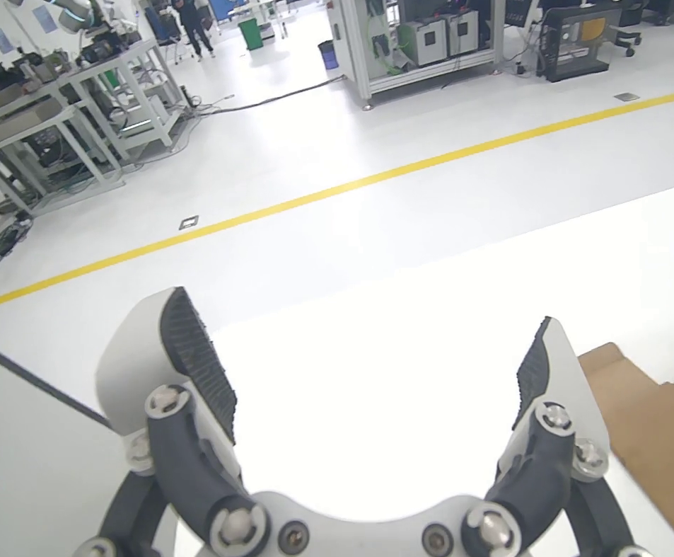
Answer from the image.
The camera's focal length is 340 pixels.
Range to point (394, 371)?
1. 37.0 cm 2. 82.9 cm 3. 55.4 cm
1
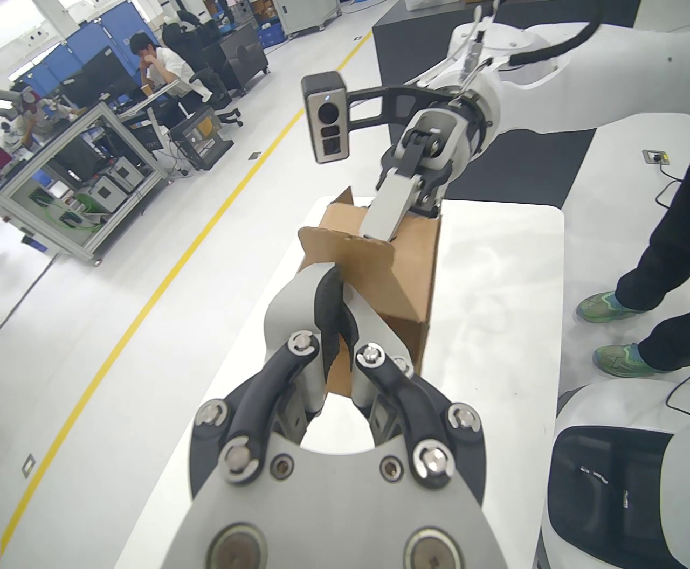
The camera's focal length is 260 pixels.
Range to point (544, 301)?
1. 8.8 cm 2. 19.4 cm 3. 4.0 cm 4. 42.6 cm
4
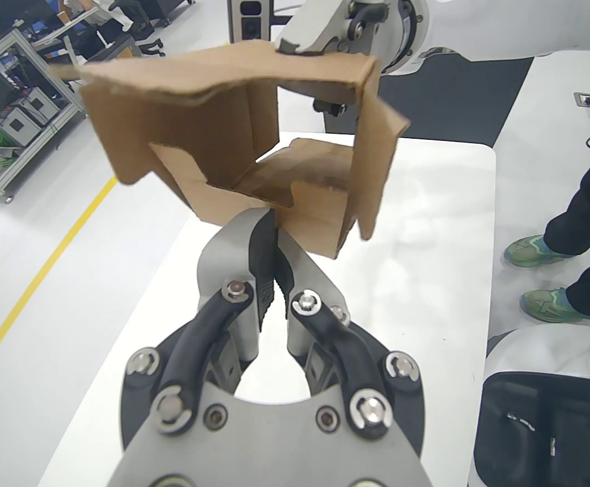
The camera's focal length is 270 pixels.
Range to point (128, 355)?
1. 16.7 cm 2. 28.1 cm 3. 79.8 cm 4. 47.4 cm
4
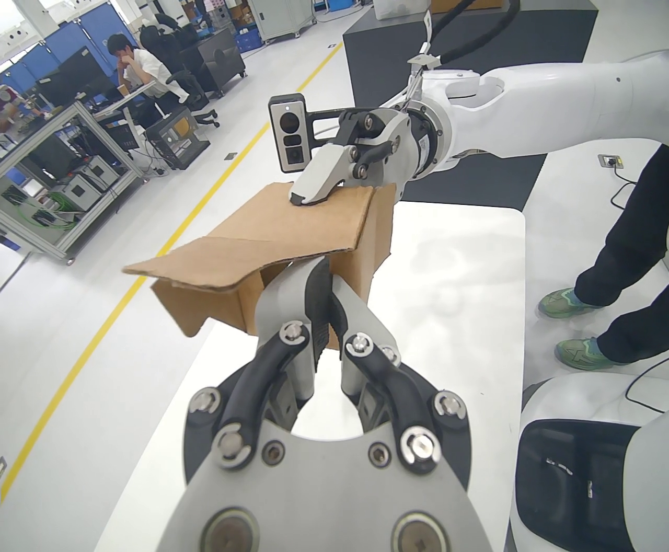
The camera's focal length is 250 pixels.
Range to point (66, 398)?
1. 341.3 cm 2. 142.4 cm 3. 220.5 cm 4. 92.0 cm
2
